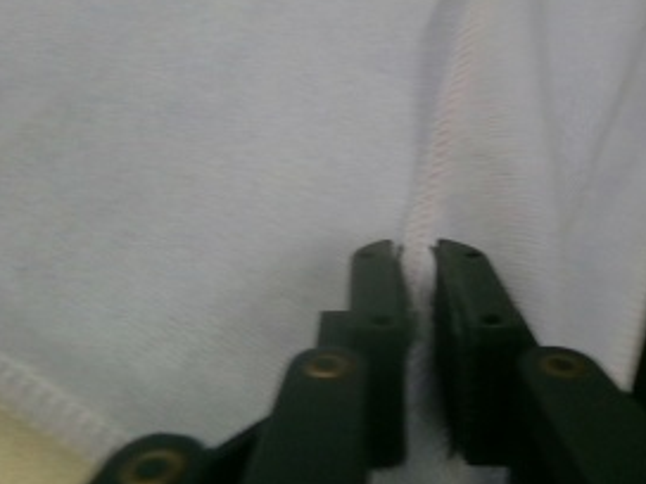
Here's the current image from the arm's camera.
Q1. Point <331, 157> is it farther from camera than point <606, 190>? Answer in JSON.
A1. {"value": false}

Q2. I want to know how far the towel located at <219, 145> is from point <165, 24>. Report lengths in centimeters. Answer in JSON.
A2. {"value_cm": 3.4}

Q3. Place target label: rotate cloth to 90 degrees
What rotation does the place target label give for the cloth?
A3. The label gives a rotation of 90 degrees.

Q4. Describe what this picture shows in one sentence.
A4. A dark robot gripper is positioned around a stitched edge of a pale, whitish cloth, with a bit of yellowish surface visible in the lower left corner.

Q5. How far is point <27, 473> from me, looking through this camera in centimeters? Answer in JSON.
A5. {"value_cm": 8.1}

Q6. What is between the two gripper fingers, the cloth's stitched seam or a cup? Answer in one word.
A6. Seam

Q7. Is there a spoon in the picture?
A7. No, there is no spoon in the picture.

